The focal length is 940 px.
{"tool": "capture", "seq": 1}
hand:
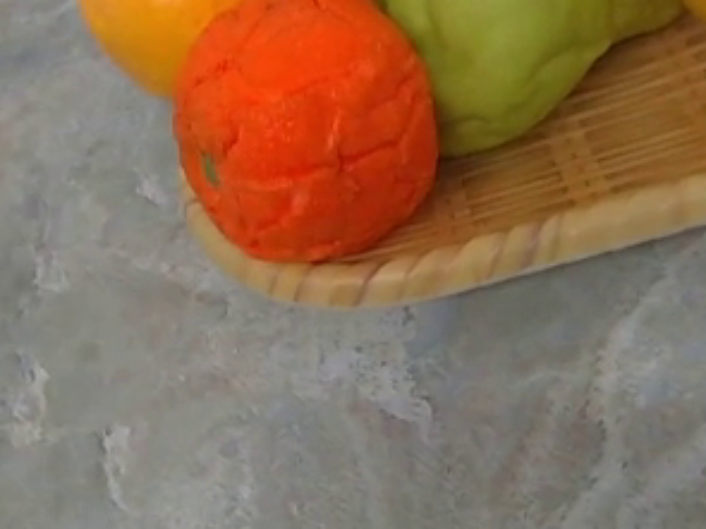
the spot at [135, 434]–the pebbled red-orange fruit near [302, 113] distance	0.101 meters
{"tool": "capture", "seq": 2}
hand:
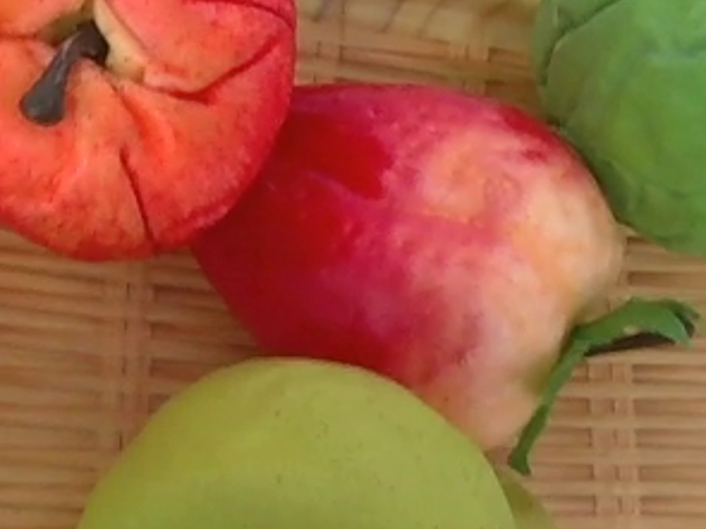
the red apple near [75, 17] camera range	0.116 meters
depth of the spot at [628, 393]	0.189 meters
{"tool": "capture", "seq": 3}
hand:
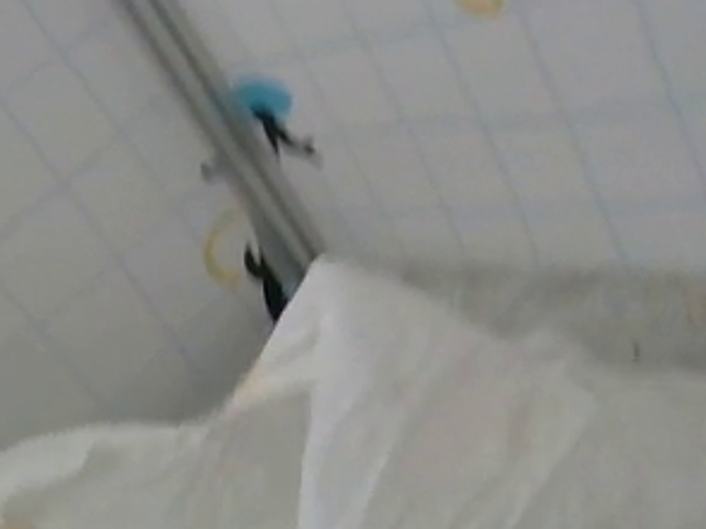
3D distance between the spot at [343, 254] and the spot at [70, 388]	0.283 meters
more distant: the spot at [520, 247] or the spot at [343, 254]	The spot at [343, 254]
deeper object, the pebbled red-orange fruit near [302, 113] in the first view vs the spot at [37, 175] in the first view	The spot at [37, 175] in the first view
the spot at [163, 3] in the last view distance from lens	0.795 meters
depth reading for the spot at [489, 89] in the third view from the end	0.213 meters
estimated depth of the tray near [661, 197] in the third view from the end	0.202 meters
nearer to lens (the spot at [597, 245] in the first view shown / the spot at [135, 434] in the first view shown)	The spot at [597, 245] in the first view shown
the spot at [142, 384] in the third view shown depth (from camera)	0.812 meters
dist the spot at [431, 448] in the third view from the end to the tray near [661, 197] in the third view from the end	0.074 meters
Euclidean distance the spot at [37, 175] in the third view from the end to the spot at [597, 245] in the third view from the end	0.197 meters
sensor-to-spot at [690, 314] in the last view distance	0.565 meters
